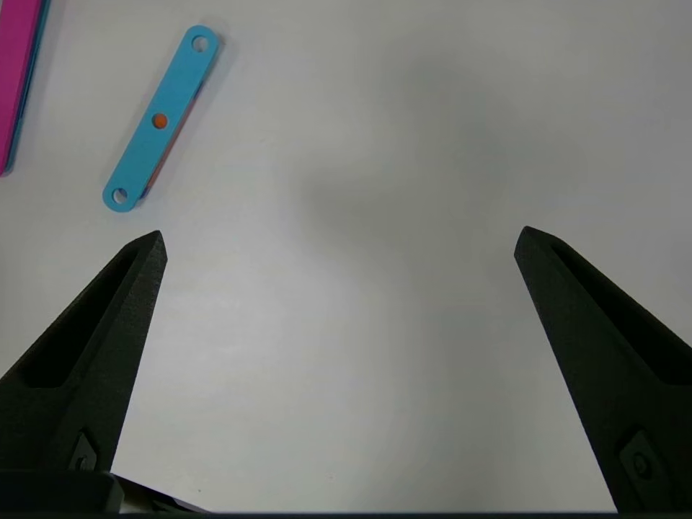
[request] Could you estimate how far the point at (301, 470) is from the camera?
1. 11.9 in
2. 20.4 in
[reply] 1.
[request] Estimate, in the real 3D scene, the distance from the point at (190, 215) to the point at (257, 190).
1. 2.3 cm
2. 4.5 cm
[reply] 2.
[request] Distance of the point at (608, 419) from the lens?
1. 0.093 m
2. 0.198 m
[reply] 1.
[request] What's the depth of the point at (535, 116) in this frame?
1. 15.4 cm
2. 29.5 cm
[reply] 2.
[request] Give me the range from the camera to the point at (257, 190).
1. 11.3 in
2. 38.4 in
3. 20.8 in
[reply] 1.
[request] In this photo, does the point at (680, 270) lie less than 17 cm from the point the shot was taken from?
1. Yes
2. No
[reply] 2.
